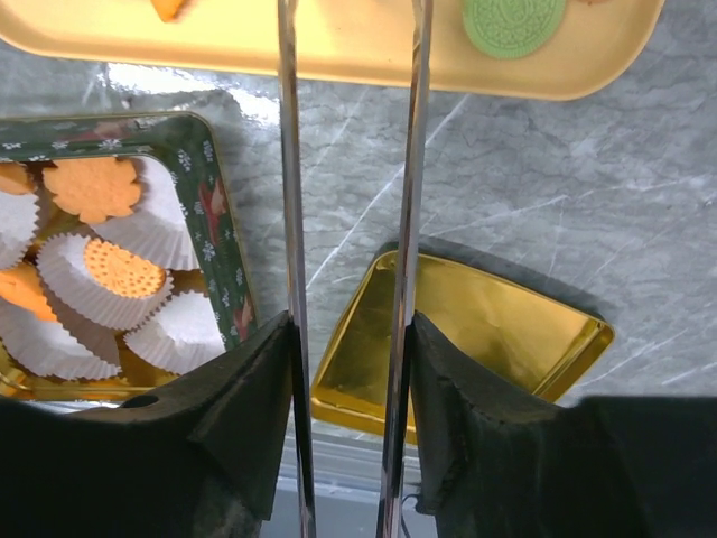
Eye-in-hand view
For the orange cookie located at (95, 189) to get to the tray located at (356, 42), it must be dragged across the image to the right.
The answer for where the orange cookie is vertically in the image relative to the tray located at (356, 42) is down.
